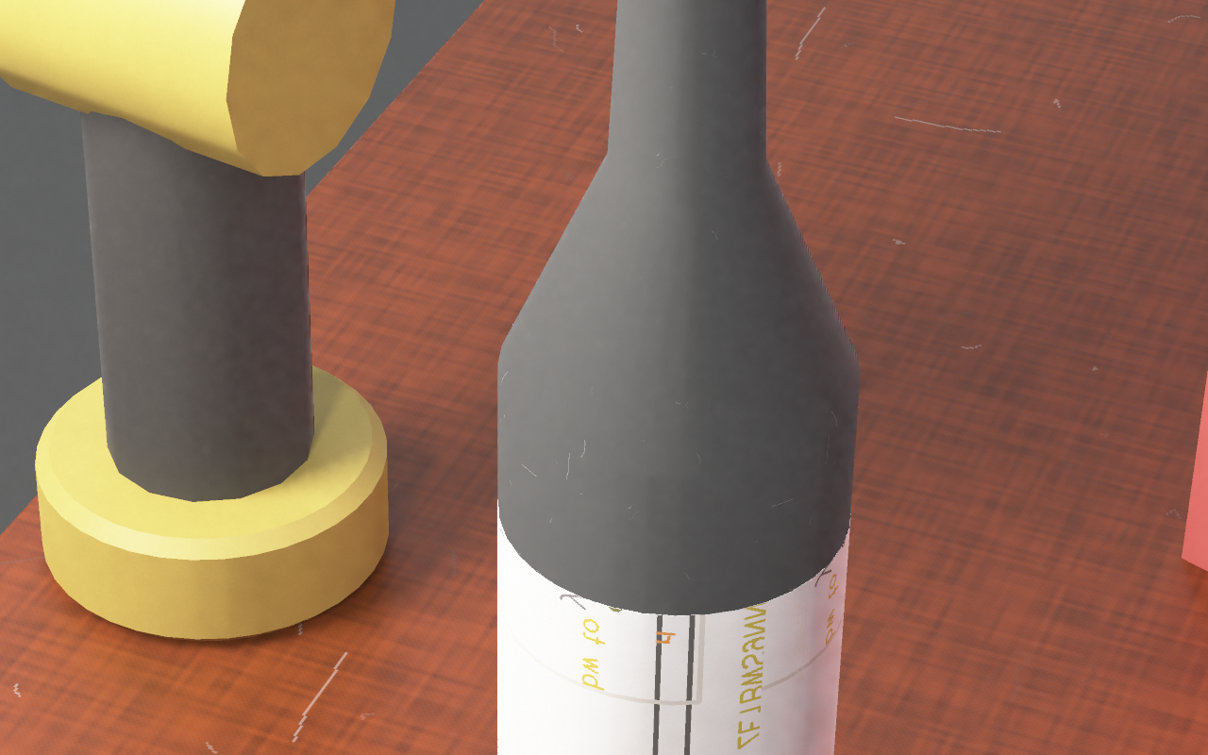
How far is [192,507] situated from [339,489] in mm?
40

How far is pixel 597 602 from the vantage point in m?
0.74

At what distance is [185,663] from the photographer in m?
0.95

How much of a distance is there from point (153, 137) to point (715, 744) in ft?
0.77

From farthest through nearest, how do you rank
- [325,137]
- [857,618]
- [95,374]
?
[95,374]
[857,618]
[325,137]

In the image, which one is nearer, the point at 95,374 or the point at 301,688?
the point at 301,688

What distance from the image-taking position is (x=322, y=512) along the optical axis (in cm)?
95.4

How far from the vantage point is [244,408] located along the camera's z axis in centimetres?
94.2

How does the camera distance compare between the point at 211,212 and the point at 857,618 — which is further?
the point at 857,618

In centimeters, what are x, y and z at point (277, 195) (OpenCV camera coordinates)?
(-8.3, -4.6, 91.4)

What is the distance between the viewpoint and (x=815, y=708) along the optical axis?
30.49 inches

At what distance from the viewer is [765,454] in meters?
0.72

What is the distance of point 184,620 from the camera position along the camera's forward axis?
954mm

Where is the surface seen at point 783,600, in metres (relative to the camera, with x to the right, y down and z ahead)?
(0.037, 0.047, 0.745)

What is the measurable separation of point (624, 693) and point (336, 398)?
26.3 cm

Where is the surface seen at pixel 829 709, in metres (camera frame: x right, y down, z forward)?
(0.049, 0.073, 0.783)

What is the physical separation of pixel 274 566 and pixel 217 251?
0.300 ft

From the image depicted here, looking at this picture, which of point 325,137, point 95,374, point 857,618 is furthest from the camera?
point 95,374

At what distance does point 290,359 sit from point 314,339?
134 millimetres

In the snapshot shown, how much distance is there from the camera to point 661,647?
2.438 feet

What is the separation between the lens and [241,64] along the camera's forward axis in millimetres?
856

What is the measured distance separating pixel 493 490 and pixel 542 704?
255 millimetres
